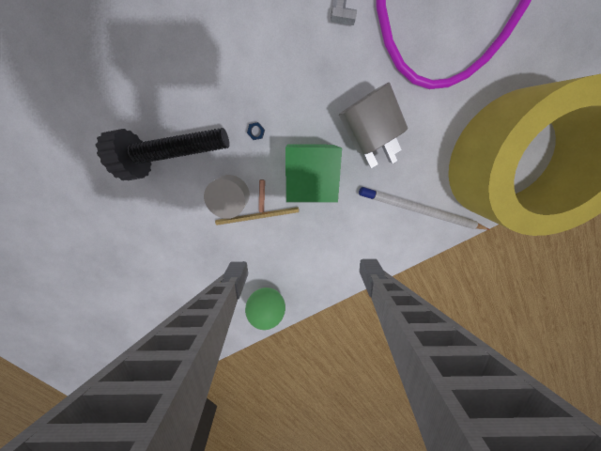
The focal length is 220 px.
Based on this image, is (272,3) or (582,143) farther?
(582,143)

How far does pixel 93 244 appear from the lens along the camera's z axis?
233 millimetres

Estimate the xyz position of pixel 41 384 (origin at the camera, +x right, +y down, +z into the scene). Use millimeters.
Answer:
(-1554, 956, 1348)

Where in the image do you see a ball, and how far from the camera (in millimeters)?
(265,308), 222 millimeters

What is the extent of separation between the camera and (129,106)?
0.604 ft

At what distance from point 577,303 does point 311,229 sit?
5.759 ft

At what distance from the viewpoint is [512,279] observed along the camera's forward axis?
1100mm

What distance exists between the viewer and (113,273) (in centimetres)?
24.7

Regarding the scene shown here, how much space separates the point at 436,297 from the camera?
113.6cm

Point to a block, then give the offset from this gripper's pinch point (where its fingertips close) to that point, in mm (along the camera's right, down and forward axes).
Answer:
[313, 173], offset (8, -62, 44)

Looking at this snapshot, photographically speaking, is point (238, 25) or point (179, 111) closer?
point (238, 25)

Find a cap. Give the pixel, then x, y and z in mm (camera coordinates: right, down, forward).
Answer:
[226,196], at (-64, -25, 194)

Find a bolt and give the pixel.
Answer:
[133, 156]

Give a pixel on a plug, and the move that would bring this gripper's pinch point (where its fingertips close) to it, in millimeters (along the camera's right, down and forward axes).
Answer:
(376, 124), offset (53, -95, 38)

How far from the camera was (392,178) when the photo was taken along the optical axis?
0.692 feet

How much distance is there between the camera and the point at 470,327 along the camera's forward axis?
1.22 m

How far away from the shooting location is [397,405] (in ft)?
4.88

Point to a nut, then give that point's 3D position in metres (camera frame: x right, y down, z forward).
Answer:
(250, 131), at (-0.042, -0.078, 0.187)

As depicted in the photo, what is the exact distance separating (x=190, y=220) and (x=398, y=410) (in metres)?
1.95

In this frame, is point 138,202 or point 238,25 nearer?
point 238,25

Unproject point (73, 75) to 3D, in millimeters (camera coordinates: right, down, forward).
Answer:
(-177, -117, 175)

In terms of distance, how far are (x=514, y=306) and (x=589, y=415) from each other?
134.7 centimetres

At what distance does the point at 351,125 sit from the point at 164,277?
245 mm
